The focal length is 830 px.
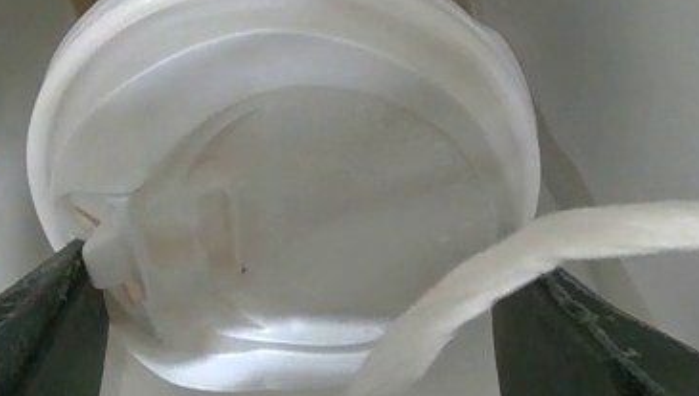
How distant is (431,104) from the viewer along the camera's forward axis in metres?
0.115

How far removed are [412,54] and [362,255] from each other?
3.3 centimetres

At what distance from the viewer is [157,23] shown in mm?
110

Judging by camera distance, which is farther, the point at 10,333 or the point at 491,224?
the point at 491,224

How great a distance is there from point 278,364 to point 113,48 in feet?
0.185

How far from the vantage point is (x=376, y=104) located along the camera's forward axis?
115mm

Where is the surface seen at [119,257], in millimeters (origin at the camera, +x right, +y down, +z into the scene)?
(-34, 9, 123)

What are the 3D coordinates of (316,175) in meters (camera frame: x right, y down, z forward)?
(-0.005, -0.003, 0.121)

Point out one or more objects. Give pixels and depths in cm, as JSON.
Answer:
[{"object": "takeout coffee", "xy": [282, 117], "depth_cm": 11.6}]

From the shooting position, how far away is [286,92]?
4.47 inches

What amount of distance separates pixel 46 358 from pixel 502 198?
0.067m

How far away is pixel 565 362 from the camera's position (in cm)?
10.5

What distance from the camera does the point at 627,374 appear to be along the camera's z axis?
0.090m

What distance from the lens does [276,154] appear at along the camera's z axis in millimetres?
119

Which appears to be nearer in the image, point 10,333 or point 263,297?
point 10,333

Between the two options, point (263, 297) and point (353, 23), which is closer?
point (353, 23)

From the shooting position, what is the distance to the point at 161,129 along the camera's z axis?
117 millimetres

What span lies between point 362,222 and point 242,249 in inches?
0.74
